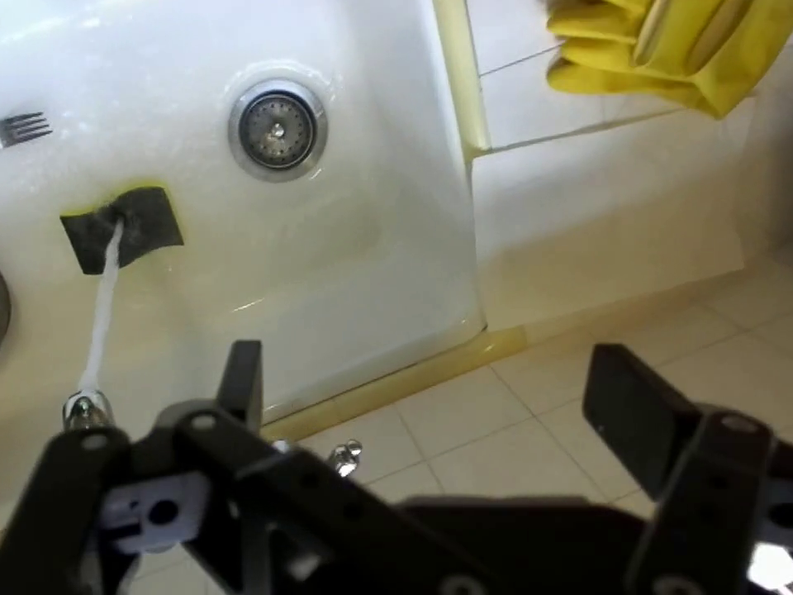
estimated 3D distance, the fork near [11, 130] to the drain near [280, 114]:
27.6 cm
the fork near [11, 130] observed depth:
61.1 cm
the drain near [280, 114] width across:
10.9 cm
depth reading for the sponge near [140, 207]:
65.9 cm
